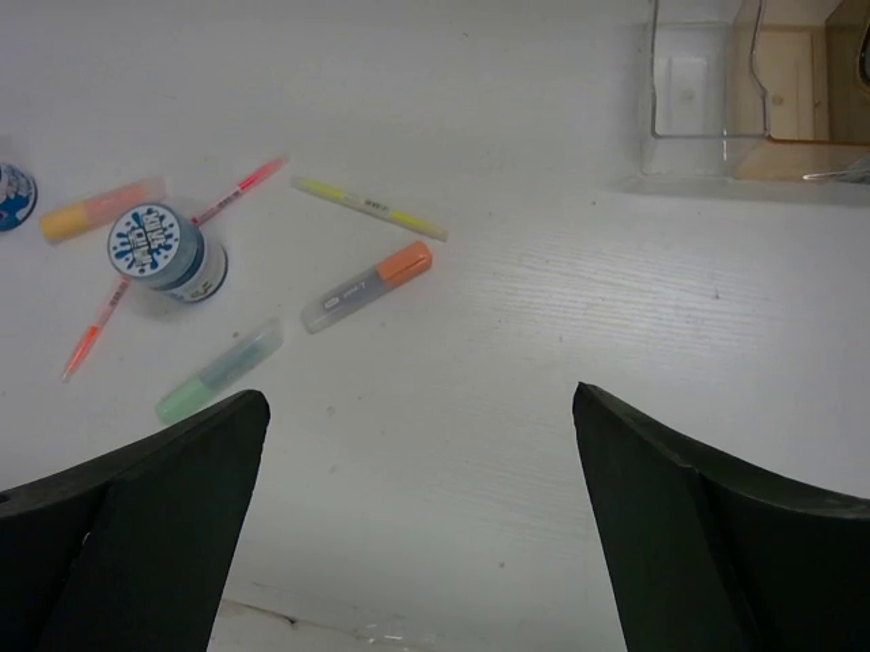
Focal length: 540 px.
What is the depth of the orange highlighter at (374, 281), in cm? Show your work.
Physical span: about 12.3 cm
Edges: (303, 323), (429, 251)
Span in the image = sqrt((429 - 303)^2 + (323 - 251)^2) = 145 px
Depth = focal length * physical span / span in the image = 540 * 12.3 / 145 = 45.8 cm
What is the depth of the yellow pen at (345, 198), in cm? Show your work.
Physical span: about 15.2 cm
Edges: (291, 179), (446, 234)
Span in the image = sqrt((446 - 291)^2 + (234 - 179)^2) = 164 px
Depth = focal length * physical span / span in the image = 540 * 15.2 / 164 = 50.0 cm
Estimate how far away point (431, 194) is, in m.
0.47
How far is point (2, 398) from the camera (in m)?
0.47
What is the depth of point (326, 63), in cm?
50.9
